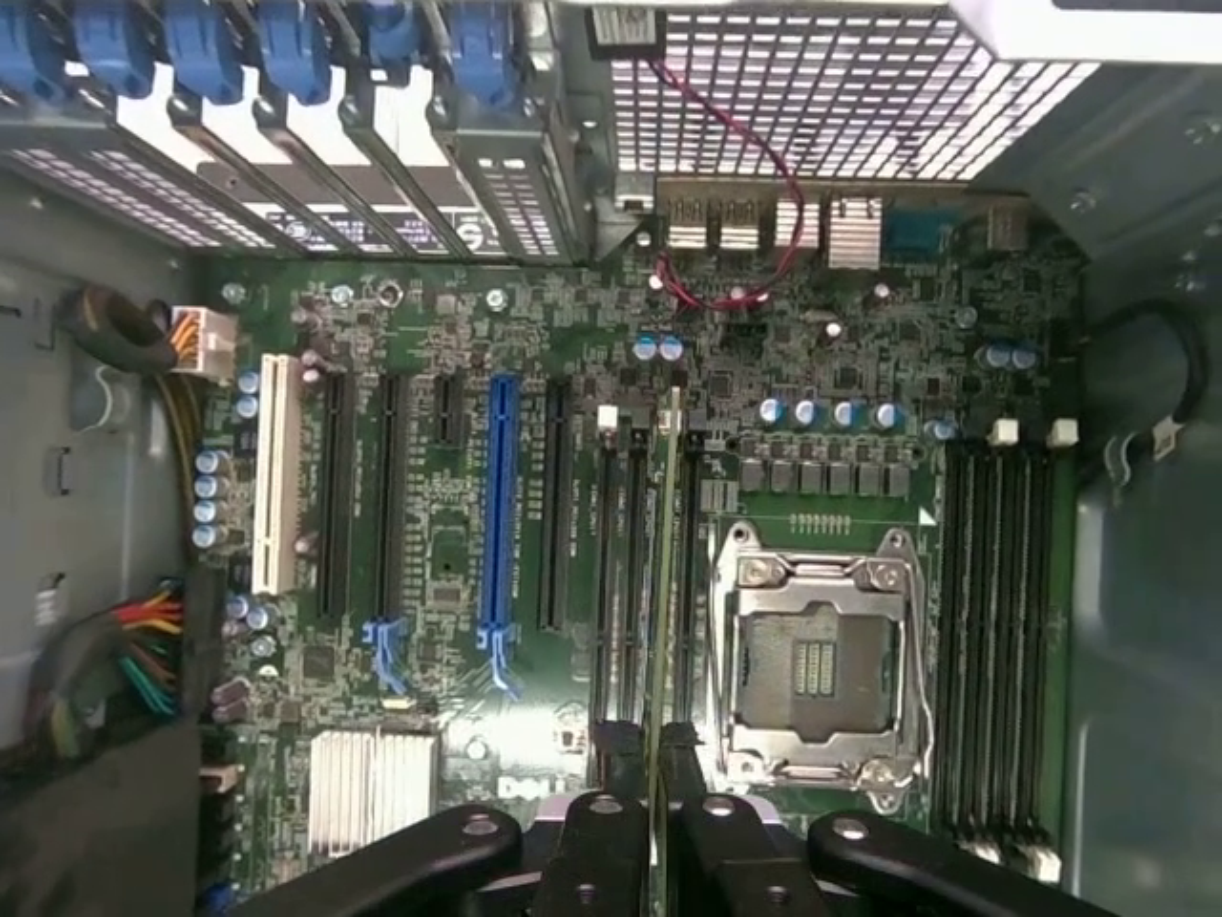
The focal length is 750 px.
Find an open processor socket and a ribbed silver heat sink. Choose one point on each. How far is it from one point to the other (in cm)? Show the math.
Open processor socket: pixel (820, 658), depth ≈ 26.9 cm
Ribbed silver heat sink: pixel (373, 784), depth ≈ 27.0 cm
Difference across the image ≈ 16.7 cm
Depth difference = 27.0 - 26.9 = 0.1 cm
Distance = sqrt(difference across the image^2 + depth difference^2) = sqrt(16.7^2 + 0.1^2) = 16.7 cm
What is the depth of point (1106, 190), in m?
0.195
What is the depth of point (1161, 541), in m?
0.228
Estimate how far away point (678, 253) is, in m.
0.268
